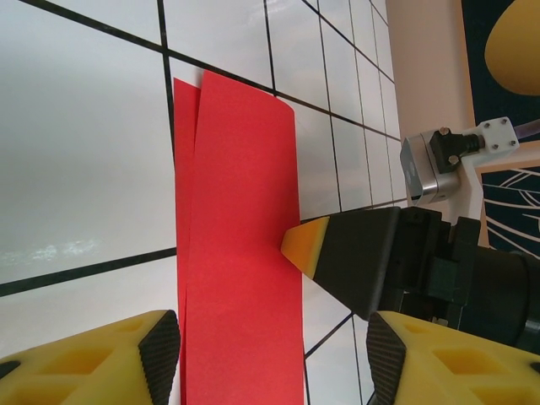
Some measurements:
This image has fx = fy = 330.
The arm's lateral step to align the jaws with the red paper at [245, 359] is 0.016 m to the left.
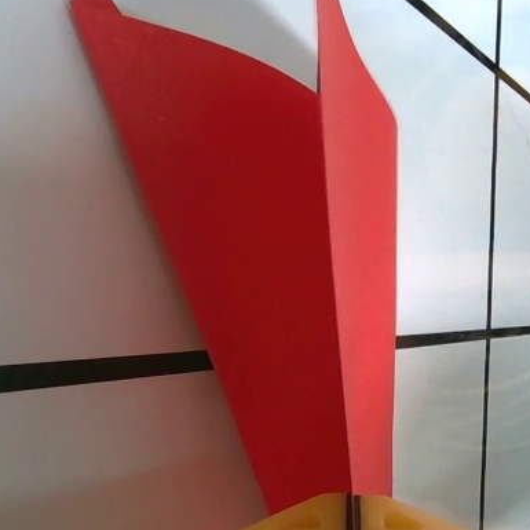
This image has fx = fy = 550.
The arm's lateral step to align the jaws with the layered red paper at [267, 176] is 0.017 m to the left.
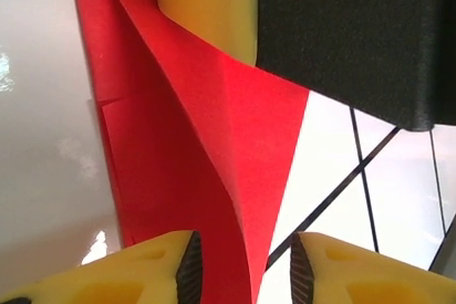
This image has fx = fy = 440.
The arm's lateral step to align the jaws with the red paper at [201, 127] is 0.013 m to the left.
